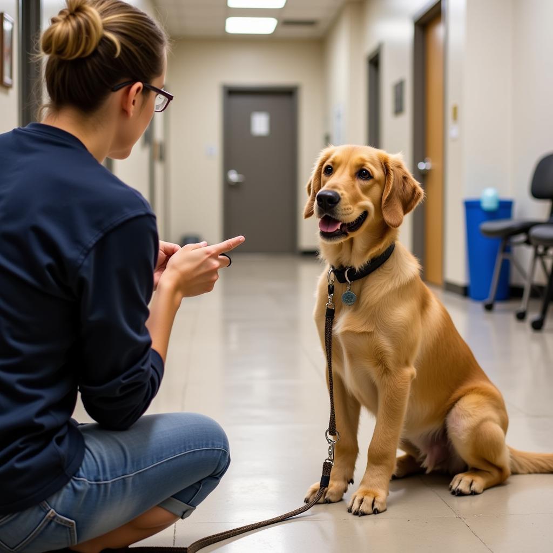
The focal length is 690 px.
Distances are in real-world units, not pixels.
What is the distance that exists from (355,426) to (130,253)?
107cm

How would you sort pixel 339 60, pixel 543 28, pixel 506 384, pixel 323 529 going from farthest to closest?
pixel 339 60
pixel 543 28
pixel 506 384
pixel 323 529

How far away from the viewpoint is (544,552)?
5.01 feet

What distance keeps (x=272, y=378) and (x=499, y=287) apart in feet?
10.8

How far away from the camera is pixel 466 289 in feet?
20.6

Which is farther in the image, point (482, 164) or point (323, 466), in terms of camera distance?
point (482, 164)

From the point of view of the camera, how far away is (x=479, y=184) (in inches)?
247

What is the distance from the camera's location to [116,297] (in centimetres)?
107

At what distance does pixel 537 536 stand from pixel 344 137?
8.97m

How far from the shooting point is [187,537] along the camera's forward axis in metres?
1.64

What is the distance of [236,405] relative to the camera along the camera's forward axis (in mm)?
2846

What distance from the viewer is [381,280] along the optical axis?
6.00 ft

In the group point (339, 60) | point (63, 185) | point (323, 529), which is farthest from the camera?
point (339, 60)

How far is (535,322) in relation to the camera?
452 centimetres

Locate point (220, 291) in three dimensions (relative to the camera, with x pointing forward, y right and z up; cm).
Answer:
(717, -58, -15)

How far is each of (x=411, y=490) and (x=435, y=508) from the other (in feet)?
0.50

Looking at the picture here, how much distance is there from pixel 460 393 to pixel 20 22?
3614 millimetres

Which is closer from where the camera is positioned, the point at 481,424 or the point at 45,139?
the point at 45,139

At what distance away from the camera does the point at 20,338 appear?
3.51 ft

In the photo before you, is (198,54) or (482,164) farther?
(198,54)

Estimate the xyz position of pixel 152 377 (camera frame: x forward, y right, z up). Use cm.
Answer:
(119, -21, -17)

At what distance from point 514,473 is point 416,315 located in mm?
626

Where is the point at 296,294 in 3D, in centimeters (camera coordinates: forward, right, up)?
(677, 19, -18)
